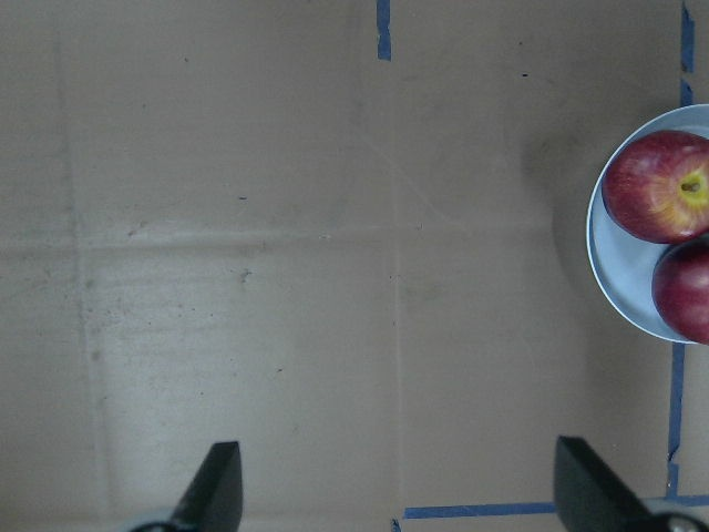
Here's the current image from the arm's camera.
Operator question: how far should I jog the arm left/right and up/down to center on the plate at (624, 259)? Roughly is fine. 198 millimeters to the right, 38 millimeters up
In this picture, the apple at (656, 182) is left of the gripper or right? right
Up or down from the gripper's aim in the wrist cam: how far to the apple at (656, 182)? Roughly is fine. 95 millimeters up
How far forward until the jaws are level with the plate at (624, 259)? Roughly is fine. 255 millimeters
